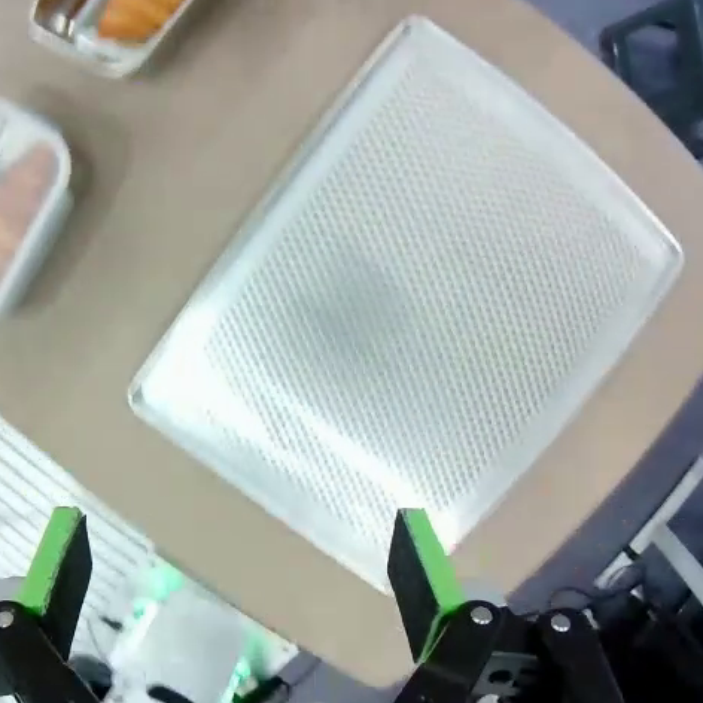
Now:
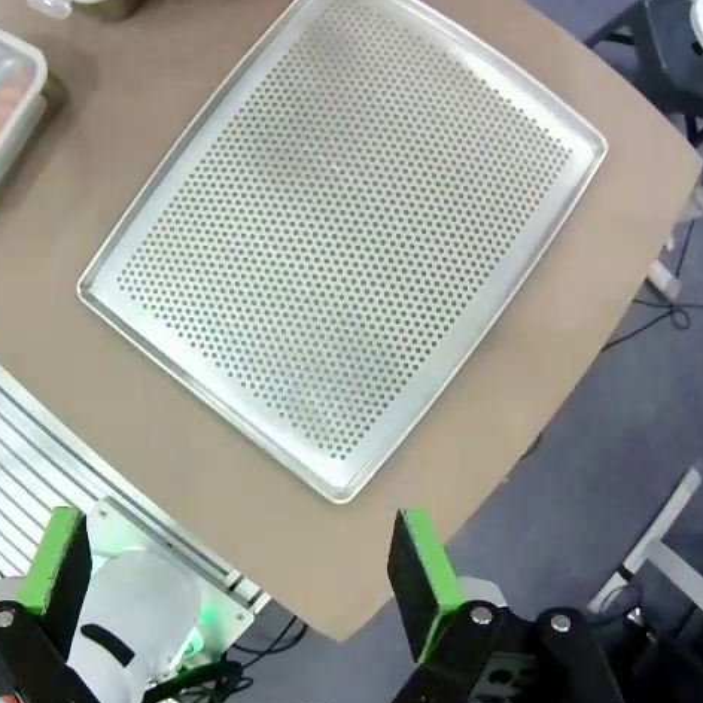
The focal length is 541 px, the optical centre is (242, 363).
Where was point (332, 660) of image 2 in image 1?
hidden
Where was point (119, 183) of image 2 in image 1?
[165, 284]
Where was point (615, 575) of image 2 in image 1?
[621, 555]
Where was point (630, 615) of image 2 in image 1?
[634, 591]
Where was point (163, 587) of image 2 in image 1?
[215, 634]
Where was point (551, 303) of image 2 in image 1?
[602, 417]
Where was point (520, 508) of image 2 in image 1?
hidden
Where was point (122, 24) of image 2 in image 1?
[152, 83]
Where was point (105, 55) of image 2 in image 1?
[134, 123]
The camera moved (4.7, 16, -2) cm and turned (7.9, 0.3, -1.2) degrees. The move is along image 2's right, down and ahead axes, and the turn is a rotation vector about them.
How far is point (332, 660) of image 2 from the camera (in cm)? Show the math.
Same point in image 1: hidden, so can't triangulate
Depth by eye ≈ 138.5 cm
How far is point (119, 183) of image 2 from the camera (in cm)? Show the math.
Same point in image 1: (165, 284)
Lens distortion: too large to triangulate
Depth by eye ≈ 47.0 cm
